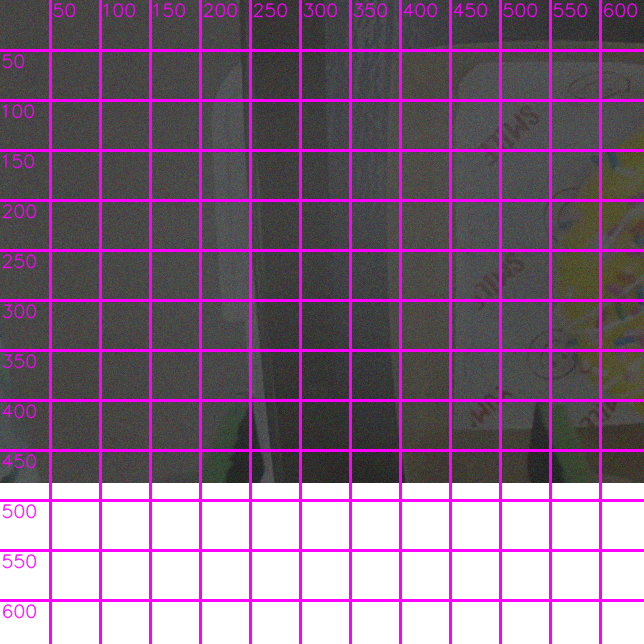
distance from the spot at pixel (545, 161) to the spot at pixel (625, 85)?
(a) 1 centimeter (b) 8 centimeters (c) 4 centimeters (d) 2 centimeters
(c)
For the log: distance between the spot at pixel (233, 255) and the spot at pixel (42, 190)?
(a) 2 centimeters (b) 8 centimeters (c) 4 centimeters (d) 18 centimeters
(d)
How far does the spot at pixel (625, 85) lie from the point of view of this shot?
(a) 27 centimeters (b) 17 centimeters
(b)
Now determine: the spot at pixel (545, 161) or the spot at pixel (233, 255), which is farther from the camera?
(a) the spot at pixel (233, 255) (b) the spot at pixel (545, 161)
(a)
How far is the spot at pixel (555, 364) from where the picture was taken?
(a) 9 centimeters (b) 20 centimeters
(b)
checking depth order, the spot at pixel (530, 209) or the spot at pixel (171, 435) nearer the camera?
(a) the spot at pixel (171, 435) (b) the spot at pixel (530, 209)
(b)
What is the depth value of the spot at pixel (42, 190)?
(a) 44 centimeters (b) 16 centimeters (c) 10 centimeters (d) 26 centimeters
(a)
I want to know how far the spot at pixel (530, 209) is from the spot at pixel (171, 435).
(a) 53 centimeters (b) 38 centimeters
(b)
